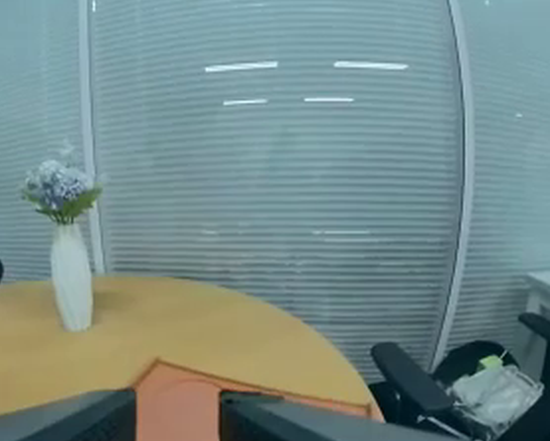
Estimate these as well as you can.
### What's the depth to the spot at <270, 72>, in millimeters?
Maybe 808 millimeters.

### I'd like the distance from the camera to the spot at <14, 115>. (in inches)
About 28.8 inches.

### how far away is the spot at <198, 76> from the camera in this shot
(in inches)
31.1 inches, roughly.

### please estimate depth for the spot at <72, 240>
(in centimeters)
I'd say 44.9 centimeters.

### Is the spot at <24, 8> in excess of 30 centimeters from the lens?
yep

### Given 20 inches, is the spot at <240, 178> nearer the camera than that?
nope

